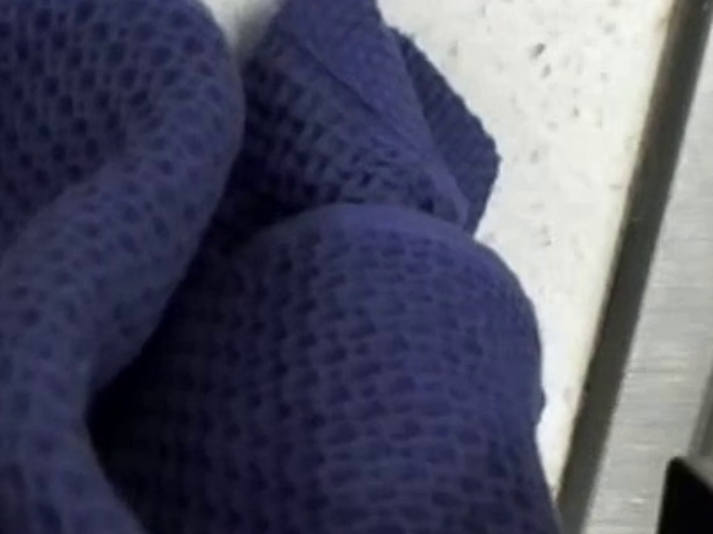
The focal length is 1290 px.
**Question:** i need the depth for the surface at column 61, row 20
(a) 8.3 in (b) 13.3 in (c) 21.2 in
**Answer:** a

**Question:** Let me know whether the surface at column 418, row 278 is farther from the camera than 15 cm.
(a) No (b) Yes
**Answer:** b

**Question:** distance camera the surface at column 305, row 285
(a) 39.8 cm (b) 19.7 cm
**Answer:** b

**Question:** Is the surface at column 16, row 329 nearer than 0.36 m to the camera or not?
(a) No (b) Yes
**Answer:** b

